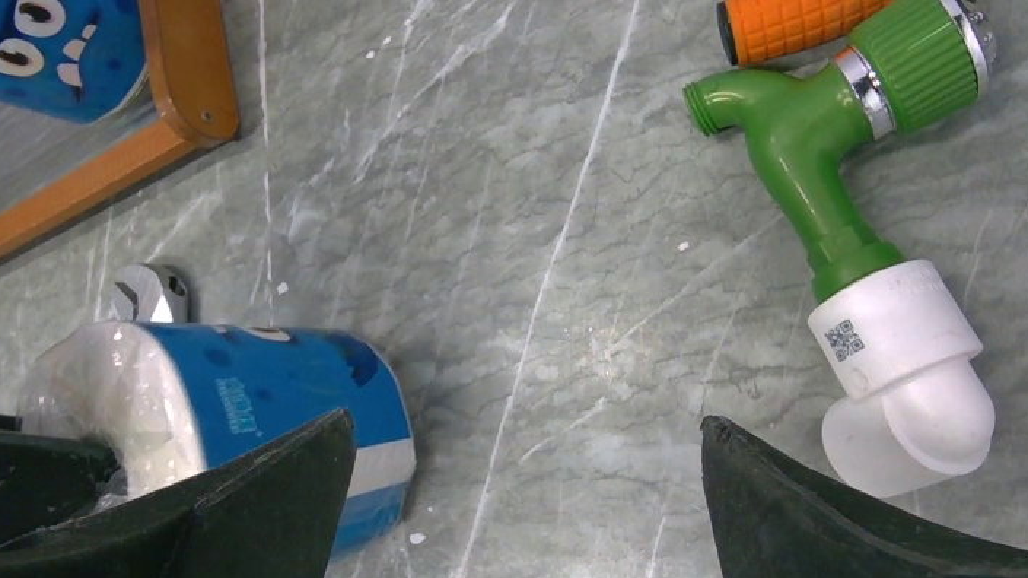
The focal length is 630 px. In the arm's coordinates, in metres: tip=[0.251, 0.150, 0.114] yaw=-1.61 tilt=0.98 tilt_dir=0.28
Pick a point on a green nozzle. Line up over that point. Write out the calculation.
Green nozzle: at (906, 76)
Where the gripper would land: (650, 406)
Offset right in the image ~ 0.086 m
Offset up in the image ~ 0.097 m
Image right, in the arm's axes = (cos(yaw), sin(yaw)) = (cos(-1.61), sin(-1.61)) = (-0.039, -0.999)
Image up, in the arm's axes = (-sin(yaw), cos(yaw)) = (0.999, -0.039)
Move = offset right * image right + offset up * image up = 0.086 * (-0.039, -0.999) + 0.097 * (0.999, -0.039) = (0.094, -0.090) m
Goal = tip + move = (0.251, 0.150) + (0.094, -0.090) = (0.345, 0.060) m
Distance to move = sqrt(0.094**2 + (-0.090)**2) = 0.130 m
Already lined up (within 0.02 m)? 0.130 >= 0.02, so no
